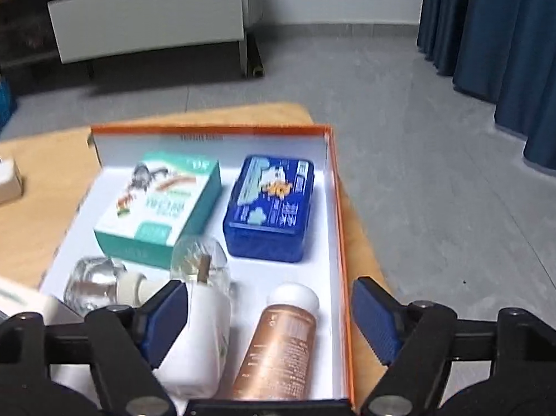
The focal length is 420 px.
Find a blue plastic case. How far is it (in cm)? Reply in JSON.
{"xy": [270, 209], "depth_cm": 30.6}
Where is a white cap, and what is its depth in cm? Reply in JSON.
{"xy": [294, 298], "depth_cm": 24.9}
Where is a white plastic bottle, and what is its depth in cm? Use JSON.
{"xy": [200, 337], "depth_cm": 21.3}
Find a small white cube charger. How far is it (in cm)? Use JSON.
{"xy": [2, 181], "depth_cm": 36.3}
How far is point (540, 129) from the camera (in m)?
0.968
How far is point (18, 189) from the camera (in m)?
0.379
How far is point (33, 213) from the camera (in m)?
0.364
